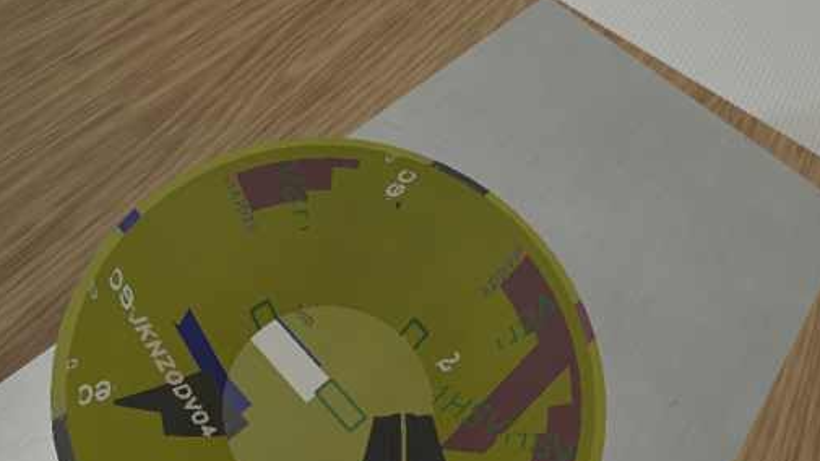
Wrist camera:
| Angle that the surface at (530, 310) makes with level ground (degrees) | 50 |
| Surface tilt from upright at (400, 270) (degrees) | 42 |
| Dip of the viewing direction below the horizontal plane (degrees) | 55 |
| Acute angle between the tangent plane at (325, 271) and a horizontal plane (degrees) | 48 |
